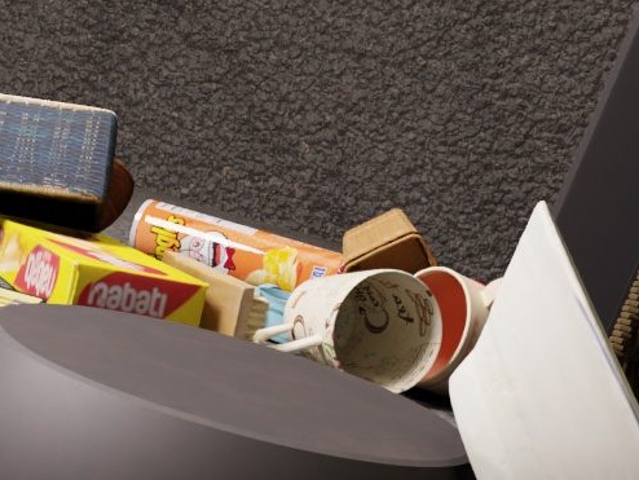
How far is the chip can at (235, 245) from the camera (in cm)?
115.5
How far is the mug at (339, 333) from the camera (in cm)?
79.3
